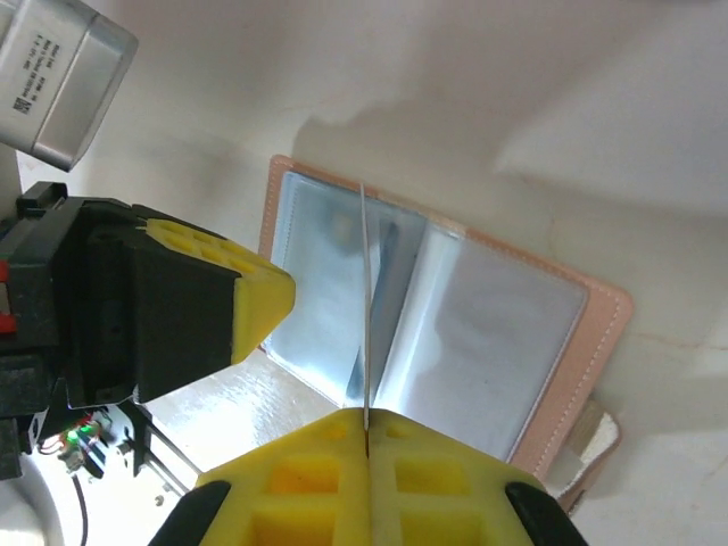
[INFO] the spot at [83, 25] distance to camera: 113 millimetres.
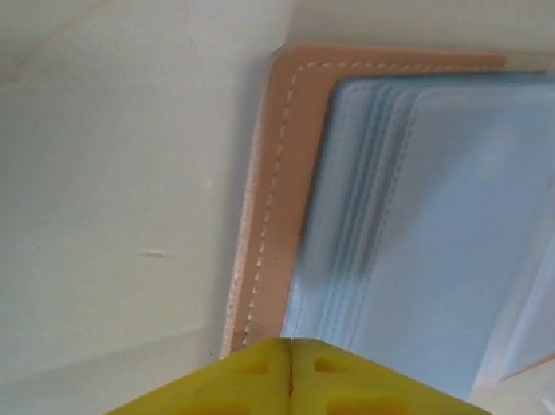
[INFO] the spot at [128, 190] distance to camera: 78 millimetres.
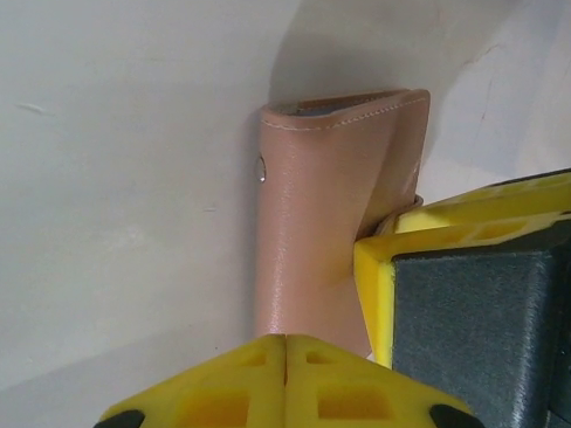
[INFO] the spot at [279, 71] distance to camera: 121 millimetres.
